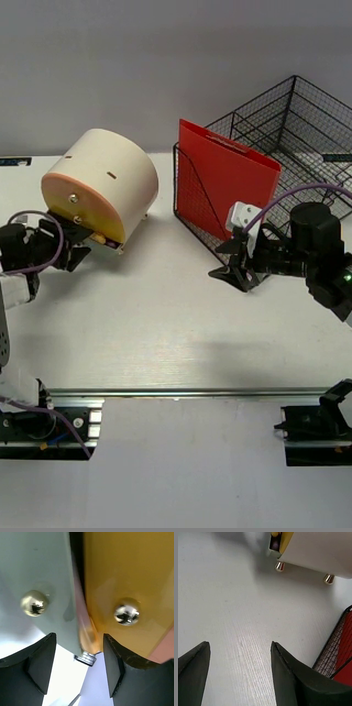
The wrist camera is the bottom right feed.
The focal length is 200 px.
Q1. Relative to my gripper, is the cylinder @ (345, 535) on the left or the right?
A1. right

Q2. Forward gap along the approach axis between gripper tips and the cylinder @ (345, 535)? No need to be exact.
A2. 0.23 meters

